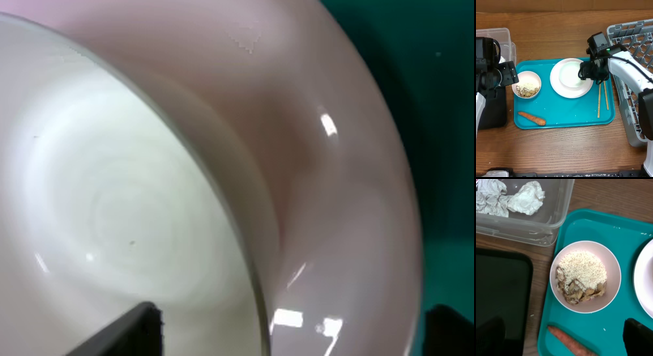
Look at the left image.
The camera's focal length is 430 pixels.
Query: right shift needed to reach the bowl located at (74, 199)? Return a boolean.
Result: false
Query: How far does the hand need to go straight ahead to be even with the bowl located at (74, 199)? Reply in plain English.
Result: Along the tool axis, the bowl located at (74, 199) sits beyond the tool tip by 4.5 cm.
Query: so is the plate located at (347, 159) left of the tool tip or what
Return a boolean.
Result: false
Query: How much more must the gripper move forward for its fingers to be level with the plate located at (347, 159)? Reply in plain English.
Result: Counting only the direction the gripper points, the plate located at (347, 159) is ahead of the jaw tips by 3.0 cm.
